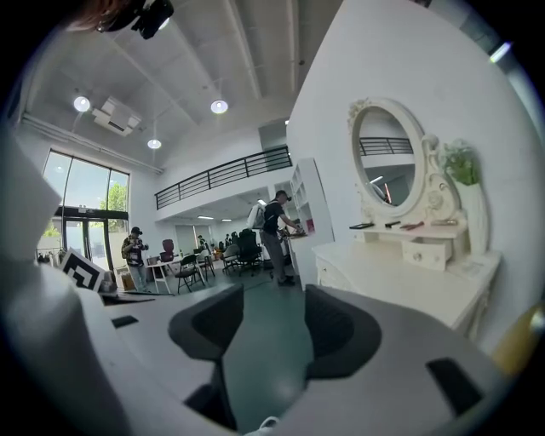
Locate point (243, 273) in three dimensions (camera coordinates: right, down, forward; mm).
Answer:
(-756, 1329, 3012)

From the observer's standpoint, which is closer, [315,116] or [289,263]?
[315,116]

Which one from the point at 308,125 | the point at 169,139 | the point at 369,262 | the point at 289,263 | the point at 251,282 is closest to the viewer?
the point at 369,262

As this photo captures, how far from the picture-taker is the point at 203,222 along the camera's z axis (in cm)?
589.4

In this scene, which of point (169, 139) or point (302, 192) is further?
point (169, 139)

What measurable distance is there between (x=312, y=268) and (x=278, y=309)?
0.705m

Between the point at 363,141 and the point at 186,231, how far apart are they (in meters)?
6.652

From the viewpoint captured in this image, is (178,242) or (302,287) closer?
(302,287)

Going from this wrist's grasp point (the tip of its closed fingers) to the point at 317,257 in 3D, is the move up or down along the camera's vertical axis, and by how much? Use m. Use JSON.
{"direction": "down", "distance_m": 0.200}

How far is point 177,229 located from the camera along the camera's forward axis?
4958 mm

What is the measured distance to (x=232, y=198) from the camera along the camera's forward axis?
4399mm

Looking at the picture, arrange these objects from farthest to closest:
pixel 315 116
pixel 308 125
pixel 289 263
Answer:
pixel 289 263, pixel 308 125, pixel 315 116

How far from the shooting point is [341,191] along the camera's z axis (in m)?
1.199

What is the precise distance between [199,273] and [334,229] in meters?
2.913

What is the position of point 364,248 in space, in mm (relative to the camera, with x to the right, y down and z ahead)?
(515, 157, 626)

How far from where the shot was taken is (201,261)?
9.546 ft

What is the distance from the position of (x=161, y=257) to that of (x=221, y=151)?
13.024ft

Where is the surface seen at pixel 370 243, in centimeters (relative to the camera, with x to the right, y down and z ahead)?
(58.2, 14.2, 66.2)

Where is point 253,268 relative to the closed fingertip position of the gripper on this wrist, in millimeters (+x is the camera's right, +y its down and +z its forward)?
(-509, 1183, 3039)

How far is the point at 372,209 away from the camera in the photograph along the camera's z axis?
714 mm

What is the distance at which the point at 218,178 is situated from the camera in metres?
4.149

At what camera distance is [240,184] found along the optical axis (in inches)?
160.12

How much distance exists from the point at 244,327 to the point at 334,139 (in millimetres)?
2032

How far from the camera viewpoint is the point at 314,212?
172.1cm

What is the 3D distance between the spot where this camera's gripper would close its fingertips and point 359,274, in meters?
0.434

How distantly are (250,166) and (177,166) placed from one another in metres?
3.204

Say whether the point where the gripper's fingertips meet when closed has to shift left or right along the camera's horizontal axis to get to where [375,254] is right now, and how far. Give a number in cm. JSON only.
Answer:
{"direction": "right", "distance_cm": 48.1}
